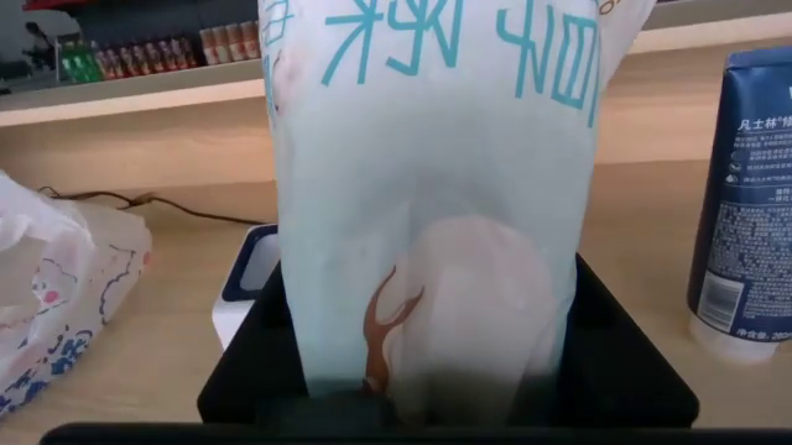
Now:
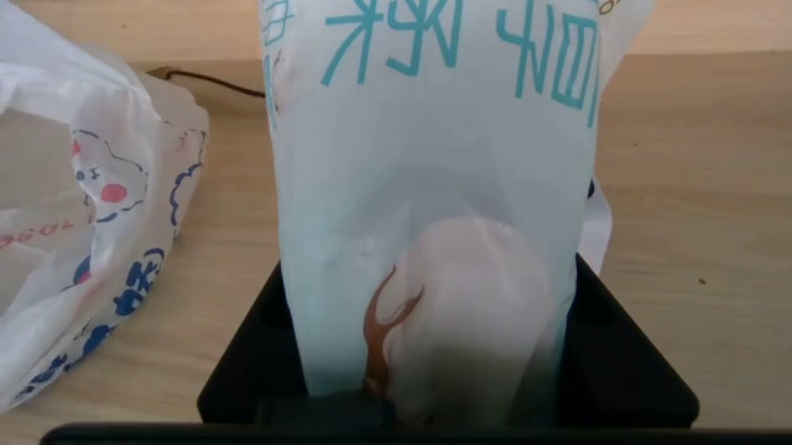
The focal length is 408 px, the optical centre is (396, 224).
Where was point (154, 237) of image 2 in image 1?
[82, 323]
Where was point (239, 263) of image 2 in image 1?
[144, 339]
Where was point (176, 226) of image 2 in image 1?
[104, 315]
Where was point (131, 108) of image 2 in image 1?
[79, 241]
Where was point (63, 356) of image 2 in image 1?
[8, 399]
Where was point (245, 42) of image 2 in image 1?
[209, 172]
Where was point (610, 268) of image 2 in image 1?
hidden
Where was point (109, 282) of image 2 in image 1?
[40, 350]
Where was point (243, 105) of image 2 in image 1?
[196, 224]
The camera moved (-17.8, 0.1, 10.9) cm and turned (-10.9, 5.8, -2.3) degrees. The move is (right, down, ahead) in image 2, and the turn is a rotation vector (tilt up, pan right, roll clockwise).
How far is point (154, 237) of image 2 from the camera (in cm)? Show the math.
In image 1: (82, 323)
Lens distortion: small
Without the rotation = (82, 323) rotated by (10.9, -5.8, 2.3) degrees = (18, 234)
Disparity in x = 18 - 154 = -136 px
Pixels from centre = 18 - 396 = -378 px
Depth = (focal length * move right - pixels from centre * move ahead) / disparity = (408 * (-17.8) - (-378) * 10.9) / (-136) = (-7262.4 - (-4120.2)) / (-136) = -3142.2 / (-136) = 23.1 cm
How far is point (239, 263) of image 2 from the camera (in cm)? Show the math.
In image 1: (144, 339)
Lens distortion: small
Without the rotation = (144, 339) rotated by (10.9, -5.8, 2.3) degrees = (90, 252)
Disparity in x = 90 - 239 = -149 px
Pixels from centre = 90 - 396 = -306 px
Depth = (focal length * move right - pixels from centre * move ahead) / disparity = (408 * (-17.8) - (-306) * 10.9) / (-149) = (-7262.4 - (-3335.4)) / (-149) = -3927 / (-149) = 26.4 cm
